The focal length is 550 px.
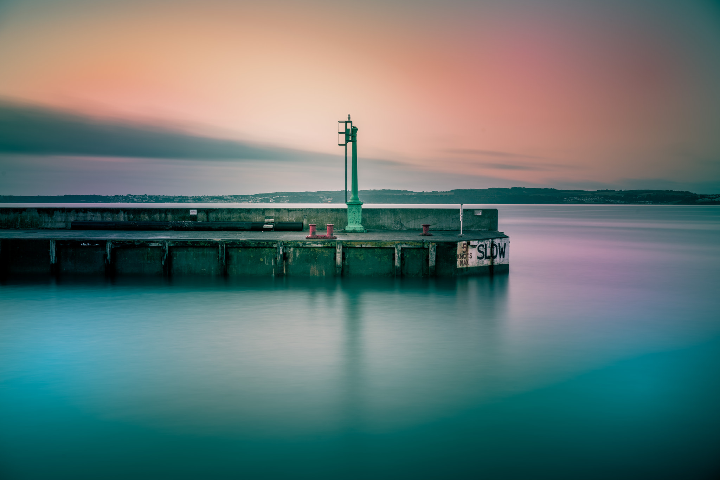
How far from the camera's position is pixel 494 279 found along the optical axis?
65.5 ft

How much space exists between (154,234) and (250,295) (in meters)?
6.35

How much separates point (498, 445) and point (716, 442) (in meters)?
2.48

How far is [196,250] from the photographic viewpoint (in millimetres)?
18375

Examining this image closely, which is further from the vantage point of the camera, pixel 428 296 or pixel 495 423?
pixel 428 296

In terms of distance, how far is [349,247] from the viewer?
1809 centimetres

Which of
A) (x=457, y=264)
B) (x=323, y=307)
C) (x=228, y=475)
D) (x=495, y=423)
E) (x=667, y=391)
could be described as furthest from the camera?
(x=457, y=264)

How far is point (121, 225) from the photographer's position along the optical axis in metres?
22.0

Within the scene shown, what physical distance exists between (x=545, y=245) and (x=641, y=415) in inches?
1385

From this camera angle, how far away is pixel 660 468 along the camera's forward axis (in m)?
5.76

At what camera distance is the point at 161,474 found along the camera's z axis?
5480 mm

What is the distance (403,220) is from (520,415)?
15.7 m

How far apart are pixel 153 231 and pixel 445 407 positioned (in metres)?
17.3

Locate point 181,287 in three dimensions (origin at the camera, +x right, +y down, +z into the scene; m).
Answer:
(-5.71, 1.53, 17.78)

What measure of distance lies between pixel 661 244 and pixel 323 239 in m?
34.7

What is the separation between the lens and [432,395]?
26.3ft

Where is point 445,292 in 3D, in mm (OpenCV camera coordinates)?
(2625, 1600, 16922)

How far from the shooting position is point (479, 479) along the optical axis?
18.0 feet

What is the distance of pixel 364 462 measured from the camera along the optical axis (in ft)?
19.3

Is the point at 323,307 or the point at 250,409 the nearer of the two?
the point at 250,409

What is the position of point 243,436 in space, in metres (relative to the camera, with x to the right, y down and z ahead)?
(-1.34, 2.26, 6.37)

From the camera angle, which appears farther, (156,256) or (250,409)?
(156,256)

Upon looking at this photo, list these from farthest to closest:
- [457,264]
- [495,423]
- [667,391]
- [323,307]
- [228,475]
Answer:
1. [457,264]
2. [323,307]
3. [667,391]
4. [495,423]
5. [228,475]
